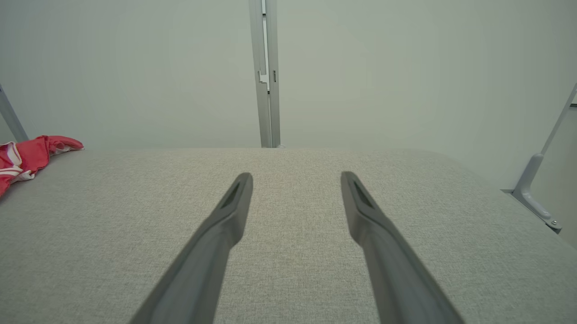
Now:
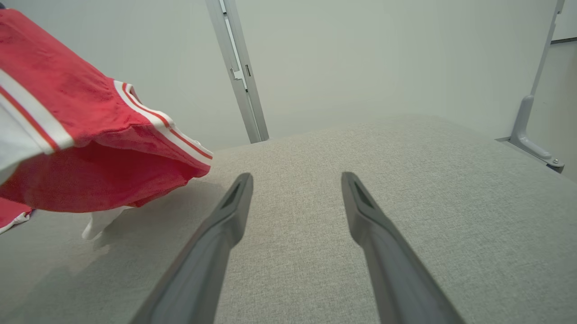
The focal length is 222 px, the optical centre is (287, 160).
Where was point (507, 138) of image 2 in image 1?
[511, 191]
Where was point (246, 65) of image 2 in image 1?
[273, 70]
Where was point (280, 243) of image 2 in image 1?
[287, 255]
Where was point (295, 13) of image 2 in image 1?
[331, 31]
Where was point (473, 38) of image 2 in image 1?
[496, 89]
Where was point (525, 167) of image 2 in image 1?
[531, 226]
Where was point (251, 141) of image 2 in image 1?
[262, 144]
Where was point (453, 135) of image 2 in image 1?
[466, 180]
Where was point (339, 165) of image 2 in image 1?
hidden
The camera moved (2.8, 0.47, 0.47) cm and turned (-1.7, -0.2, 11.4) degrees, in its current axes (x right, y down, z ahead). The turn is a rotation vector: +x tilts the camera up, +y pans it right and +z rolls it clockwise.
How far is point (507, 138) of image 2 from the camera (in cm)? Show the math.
Match in image 1: (511, 191)
Lens distortion: too large to triangulate
Depth ≈ 85.5 cm
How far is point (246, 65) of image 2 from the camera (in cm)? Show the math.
Match in image 1: (273, 70)
Lens distortion: small
With the camera's turn undone = (273, 70) rotated by (1.7, 0.2, -11.4) degrees = (255, 67)
Parallax in x = 255 - 246 = 9 px, too small to triangulate
Depth ≈ 65.1 cm
